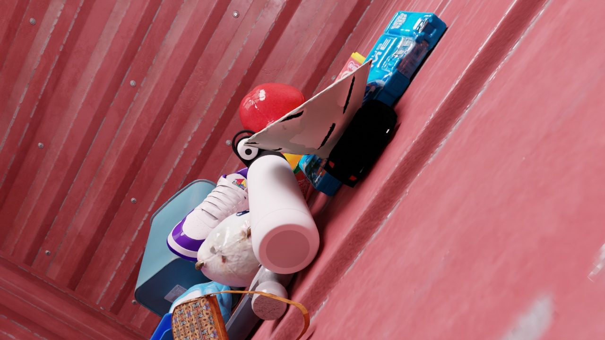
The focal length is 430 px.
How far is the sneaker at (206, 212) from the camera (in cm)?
77.7
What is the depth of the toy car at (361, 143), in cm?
45.2
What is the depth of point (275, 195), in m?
0.49
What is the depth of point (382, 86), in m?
0.56
